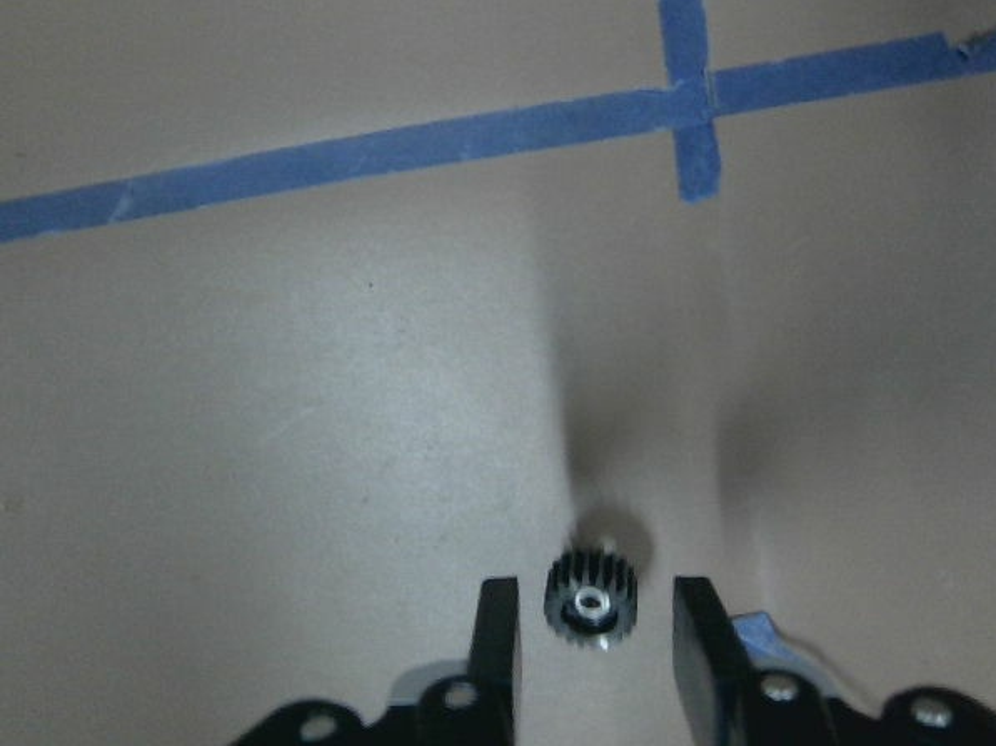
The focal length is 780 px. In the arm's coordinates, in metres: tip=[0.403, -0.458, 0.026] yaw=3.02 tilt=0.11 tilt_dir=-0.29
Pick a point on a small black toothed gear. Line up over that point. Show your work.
Small black toothed gear: pixel (591, 588)
Going straight down, the gripper lands at: (598, 581)
Offset right in the image ≈ -0.001 m
Offset up in the image ≈ -0.001 m
Image right, in the arm's axes = (cos(yaw), sin(yaw)) = (cos(3.02), sin(3.02)) = (-0.993, 0.121)
Image up, in the arm's axes = (-sin(yaw), cos(yaw)) = (-0.121, -0.993)
Move = offset right * image right + offset up * image up = -0.001 * (-0.993, 0.121) + (-0.001) * (-0.121, -0.993) = (0.001, 0.001) m
Target = tip + move = (0.403, -0.458) + (0.001, 0.001) = (0.404, -0.457) m
Length of the move = sqrt(0.001^2 + 0.001^2) = 0.001 m
Already lined up (within 0.02 m)? 0.001 < 0.02, so yes
